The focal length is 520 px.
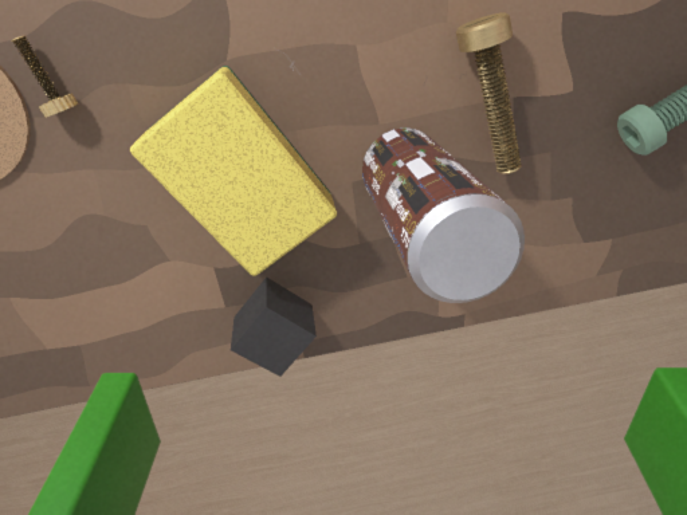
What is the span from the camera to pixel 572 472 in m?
1.609

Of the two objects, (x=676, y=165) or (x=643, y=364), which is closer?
(x=676, y=165)

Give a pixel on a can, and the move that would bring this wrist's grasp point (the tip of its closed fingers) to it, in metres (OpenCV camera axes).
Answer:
(442, 217), offset (0.031, -0.047, 0.108)

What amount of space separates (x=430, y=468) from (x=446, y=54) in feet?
4.688

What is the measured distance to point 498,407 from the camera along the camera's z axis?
1.444m

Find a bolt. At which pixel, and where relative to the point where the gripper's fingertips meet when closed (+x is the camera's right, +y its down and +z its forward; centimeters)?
(493, 82), offset (7.8, -13.4, 19.7)

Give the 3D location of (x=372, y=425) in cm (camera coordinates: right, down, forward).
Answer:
(7.9, 46.0, 141.6)

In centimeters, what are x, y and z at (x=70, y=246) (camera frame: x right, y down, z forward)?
(-17.9, -0.7, 33.9)

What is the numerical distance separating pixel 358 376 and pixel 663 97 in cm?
108.5

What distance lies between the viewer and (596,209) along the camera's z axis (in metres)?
0.377

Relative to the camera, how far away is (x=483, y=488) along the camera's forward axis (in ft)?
5.218

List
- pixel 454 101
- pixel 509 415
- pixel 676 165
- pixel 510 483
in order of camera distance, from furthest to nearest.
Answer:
pixel 510 483 → pixel 509 415 → pixel 676 165 → pixel 454 101

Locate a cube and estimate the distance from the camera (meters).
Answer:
(273,327), 0.339 meters

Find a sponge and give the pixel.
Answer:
[236,172]

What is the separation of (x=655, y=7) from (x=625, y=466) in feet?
5.542

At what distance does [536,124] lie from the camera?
1.123 ft

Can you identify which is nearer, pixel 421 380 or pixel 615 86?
pixel 615 86

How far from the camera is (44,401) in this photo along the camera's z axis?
0.390 metres

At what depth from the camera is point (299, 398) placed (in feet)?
4.403

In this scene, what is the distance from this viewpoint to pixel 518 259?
23.0 cm

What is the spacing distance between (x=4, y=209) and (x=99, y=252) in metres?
0.060
